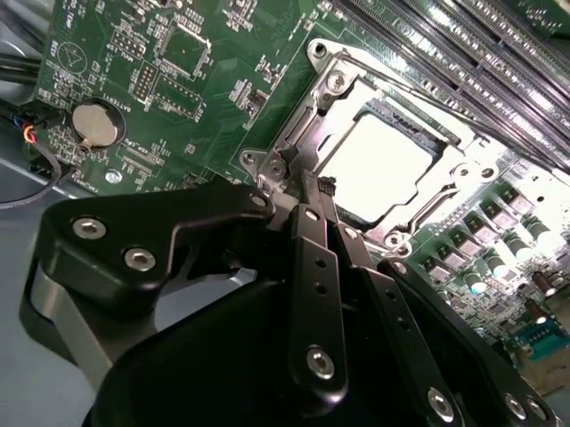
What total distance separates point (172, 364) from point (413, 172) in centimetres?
13.0

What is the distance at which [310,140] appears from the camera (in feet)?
0.495

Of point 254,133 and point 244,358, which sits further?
point 254,133

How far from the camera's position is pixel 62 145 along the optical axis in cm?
16.9

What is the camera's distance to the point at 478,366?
8.4cm

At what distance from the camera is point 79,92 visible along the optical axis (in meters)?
0.154

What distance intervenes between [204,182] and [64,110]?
2.75 inches

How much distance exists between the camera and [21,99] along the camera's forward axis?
17.4 centimetres

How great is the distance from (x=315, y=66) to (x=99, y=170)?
0.381ft

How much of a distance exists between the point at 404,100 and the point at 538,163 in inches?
2.72

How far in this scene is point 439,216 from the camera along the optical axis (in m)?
0.174

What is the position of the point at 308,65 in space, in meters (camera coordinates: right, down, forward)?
(0.010, -0.059, 0.141)

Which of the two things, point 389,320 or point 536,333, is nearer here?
point 389,320

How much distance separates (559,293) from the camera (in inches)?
7.66

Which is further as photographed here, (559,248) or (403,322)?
(559,248)

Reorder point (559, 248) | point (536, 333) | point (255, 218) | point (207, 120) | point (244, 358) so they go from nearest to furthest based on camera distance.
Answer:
point (244, 358) → point (255, 218) → point (207, 120) → point (559, 248) → point (536, 333)

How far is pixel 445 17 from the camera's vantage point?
126 mm

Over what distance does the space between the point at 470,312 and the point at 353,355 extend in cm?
16.4

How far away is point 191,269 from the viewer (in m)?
0.097

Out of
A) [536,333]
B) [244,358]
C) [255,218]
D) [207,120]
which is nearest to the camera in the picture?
[244,358]

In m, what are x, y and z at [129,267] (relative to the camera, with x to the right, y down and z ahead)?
(-0.030, 0.011, 0.068)

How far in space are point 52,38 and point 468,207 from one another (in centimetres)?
19.9

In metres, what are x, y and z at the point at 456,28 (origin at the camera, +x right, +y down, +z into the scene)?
(0.063, -0.067, 0.128)
